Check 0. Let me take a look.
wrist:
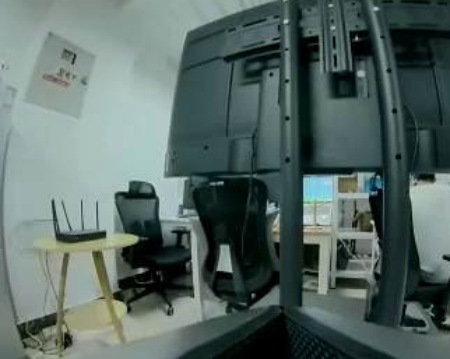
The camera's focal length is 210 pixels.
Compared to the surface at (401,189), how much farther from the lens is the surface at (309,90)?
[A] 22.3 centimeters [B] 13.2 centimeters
A
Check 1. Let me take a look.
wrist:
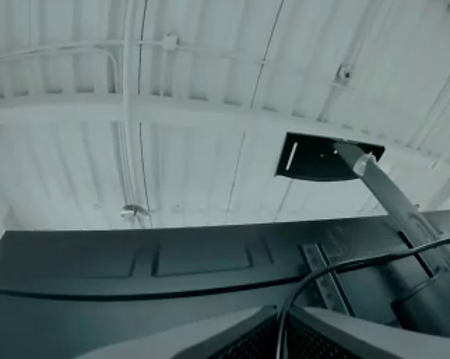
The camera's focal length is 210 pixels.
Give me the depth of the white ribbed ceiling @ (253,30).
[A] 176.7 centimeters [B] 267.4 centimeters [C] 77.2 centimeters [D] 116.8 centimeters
D
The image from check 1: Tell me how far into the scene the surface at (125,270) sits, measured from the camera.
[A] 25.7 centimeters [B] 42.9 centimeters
A
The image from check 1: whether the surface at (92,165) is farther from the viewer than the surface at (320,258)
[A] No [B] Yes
B
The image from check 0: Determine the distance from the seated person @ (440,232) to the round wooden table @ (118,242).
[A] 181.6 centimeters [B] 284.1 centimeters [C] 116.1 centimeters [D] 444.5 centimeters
A
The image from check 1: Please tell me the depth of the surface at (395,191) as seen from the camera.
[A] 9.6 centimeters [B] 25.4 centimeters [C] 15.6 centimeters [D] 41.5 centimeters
B
